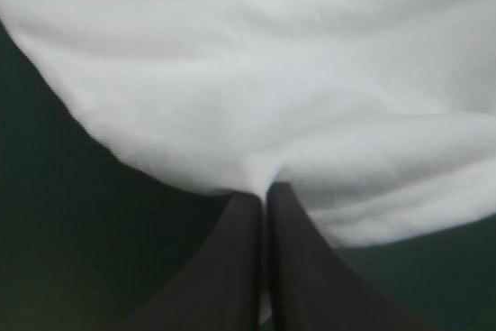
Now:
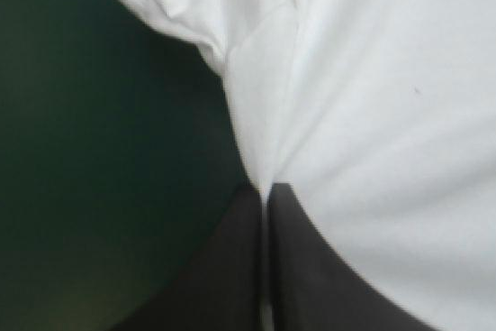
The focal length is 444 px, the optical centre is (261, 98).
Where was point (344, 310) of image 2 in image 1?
on the gripper
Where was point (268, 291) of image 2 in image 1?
on the gripper
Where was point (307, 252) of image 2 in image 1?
on the gripper
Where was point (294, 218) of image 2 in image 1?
on the gripper
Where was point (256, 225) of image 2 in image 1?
on the gripper
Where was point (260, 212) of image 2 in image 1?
on the gripper
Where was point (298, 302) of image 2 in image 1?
on the gripper
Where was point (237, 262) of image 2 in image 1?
on the gripper
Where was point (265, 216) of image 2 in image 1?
on the gripper
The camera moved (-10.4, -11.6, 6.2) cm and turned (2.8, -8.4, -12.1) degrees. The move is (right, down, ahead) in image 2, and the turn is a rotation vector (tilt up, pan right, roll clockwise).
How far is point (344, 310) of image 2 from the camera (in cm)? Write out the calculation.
Same point in image 1: it moves with the camera, so can't triangulate
Depth by eye ~ 6.4 cm
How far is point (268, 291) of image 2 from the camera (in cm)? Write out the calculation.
Same point in image 1: it moves with the camera, so can't triangulate
Depth by eye ~ 11.0 cm
